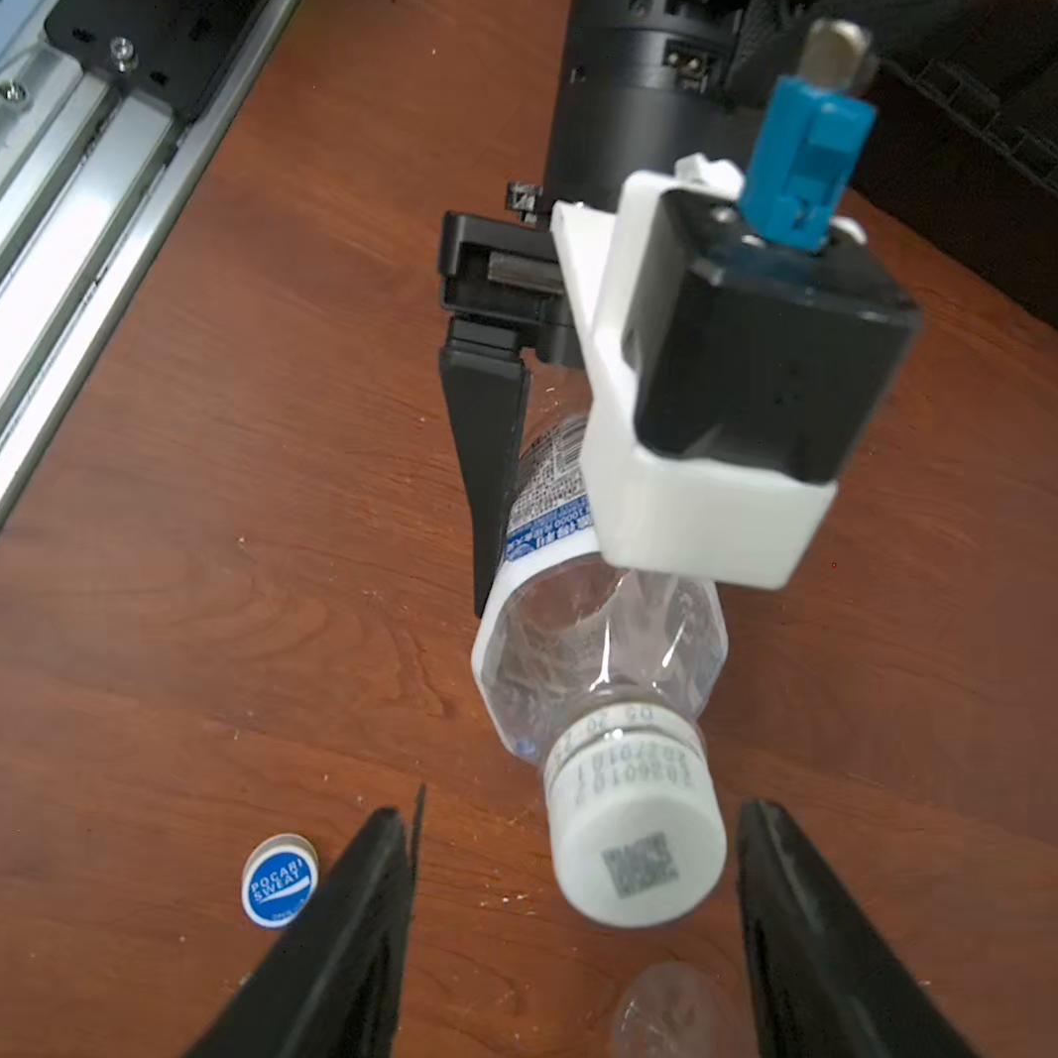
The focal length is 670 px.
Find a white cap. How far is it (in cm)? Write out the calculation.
Pixel: (638, 832)
Opposite edges: (550, 830), (716, 800)
Size in pixels = sqrt((716 - 550)^2 + (830 - 800)^2) = 169 px
Actual size ≈ 2.7 cm
Distance from the camera = focal length * actual size / size in pixels = 670 * 2.7 / 169 = 10.7 cm
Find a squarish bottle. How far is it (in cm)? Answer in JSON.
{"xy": [578, 704], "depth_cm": 12.2}
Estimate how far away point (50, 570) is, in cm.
28.4
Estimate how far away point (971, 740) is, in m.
0.463
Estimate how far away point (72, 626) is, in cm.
28.4
